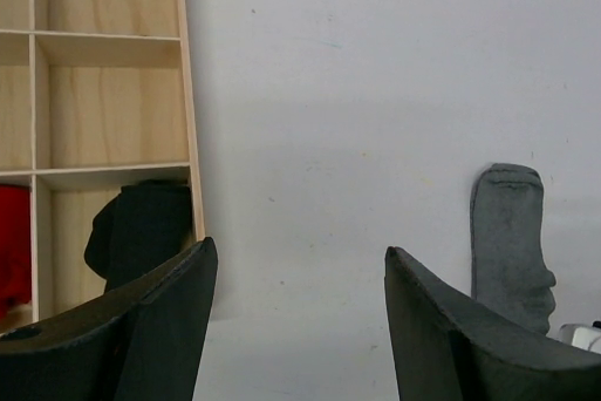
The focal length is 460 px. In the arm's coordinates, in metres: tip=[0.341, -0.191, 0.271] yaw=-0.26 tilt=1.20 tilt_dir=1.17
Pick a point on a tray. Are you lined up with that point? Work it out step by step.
Tray: at (185, 92)
Going straight down, the gripper lands at: (207, 305)
Error right in the picture ~ -0.036 m
Error up in the picture ~ 0.162 m
Picture right, in the arm's axes = (cos(yaw), sin(yaw)) = (cos(-0.26), sin(-0.26)) = (0.966, -0.257)
Picture up, in the arm's axes = (-sin(yaw), cos(yaw)) = (0.257, 0.966)
Move = error right * picture right + error up * picture up = -0.036 * (0.966, -0.257) + 0.162 * (0.257, 0.966) = (0.007, 0.166) m
New position = tip + move = (0.341, -0.191) + (0.007, 0.166) = (0.348, -0.025) m
Length of the move = sqrt(0.007**2 + 0.166**2) = 0.166 m
Lined up (within 0.02 m)? 0.166 >= 0.02, so no
